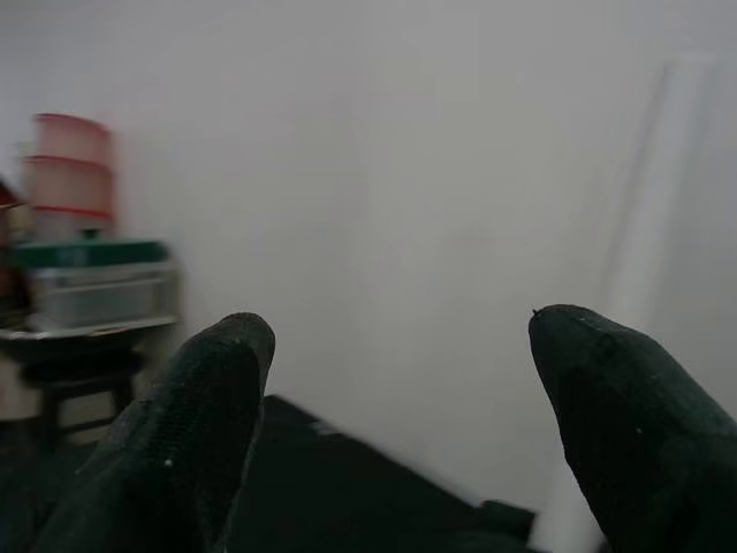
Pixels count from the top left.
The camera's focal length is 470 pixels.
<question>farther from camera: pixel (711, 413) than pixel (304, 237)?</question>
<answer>no</answer>
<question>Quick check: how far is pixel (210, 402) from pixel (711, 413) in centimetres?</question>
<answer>around 6.9 centimetres</answer>
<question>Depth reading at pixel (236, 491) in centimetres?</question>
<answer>around 7.9 centimetres</answer>
